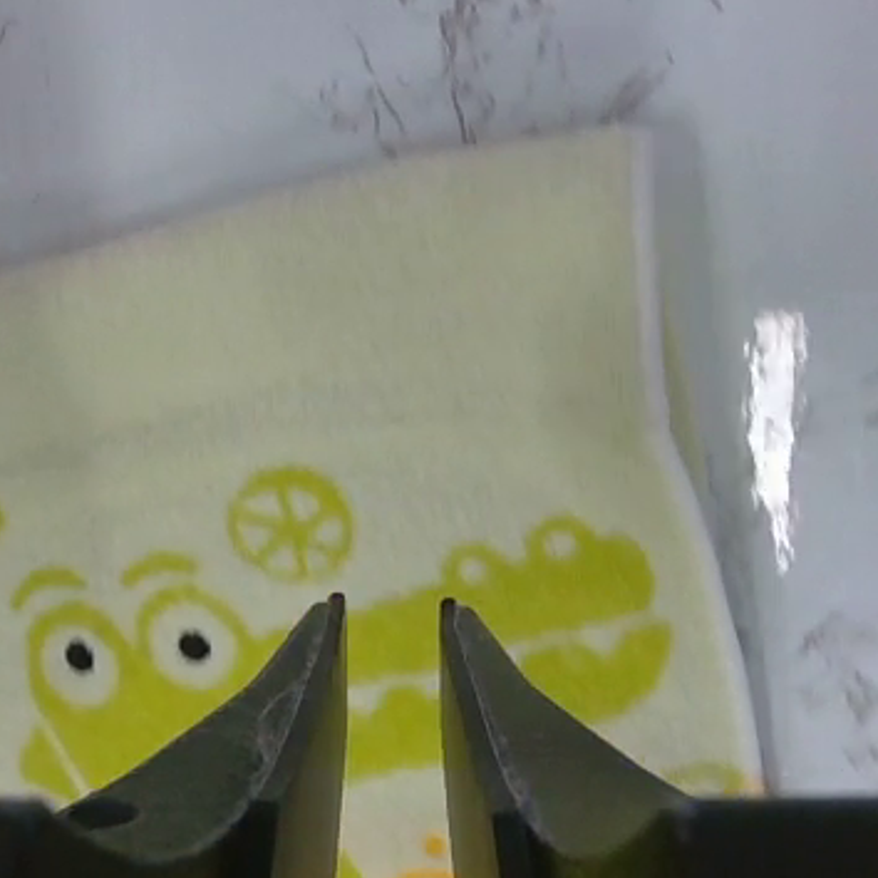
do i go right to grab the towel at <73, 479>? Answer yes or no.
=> No.
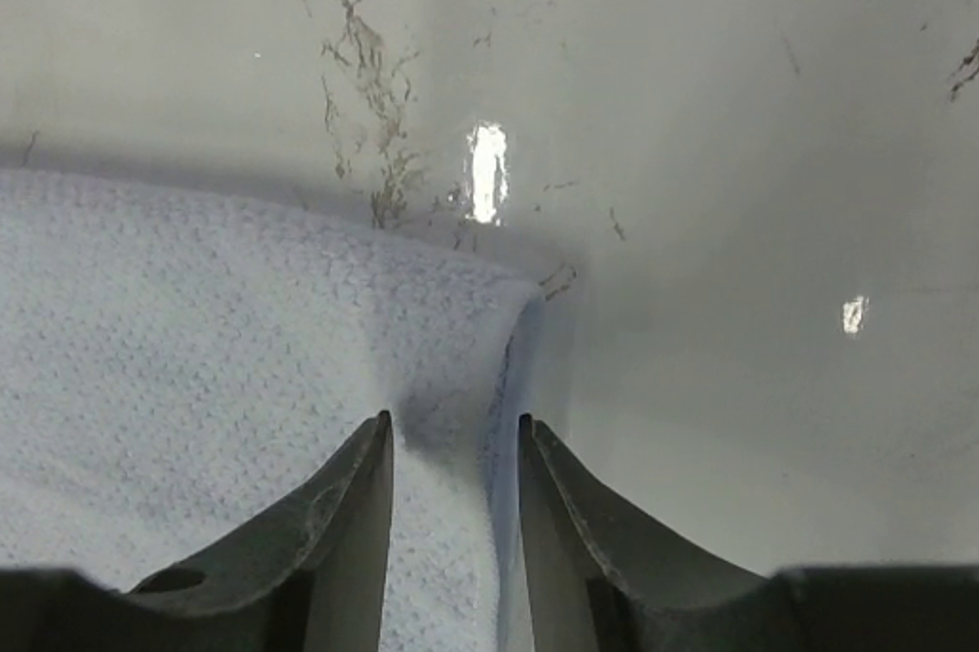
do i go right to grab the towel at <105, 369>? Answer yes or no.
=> No.
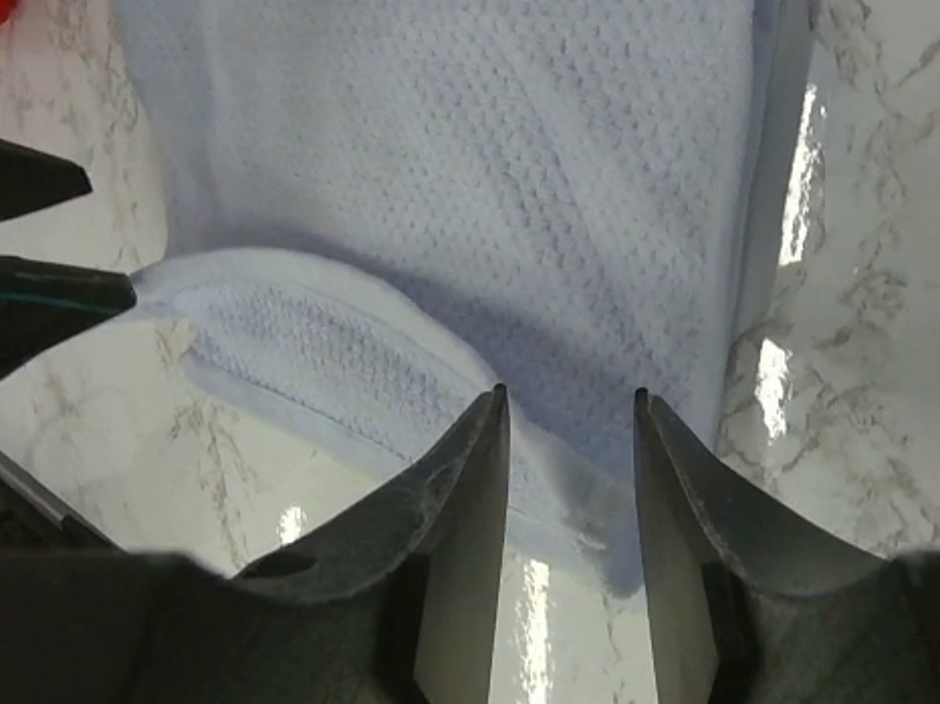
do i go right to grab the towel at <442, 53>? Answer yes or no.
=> No.
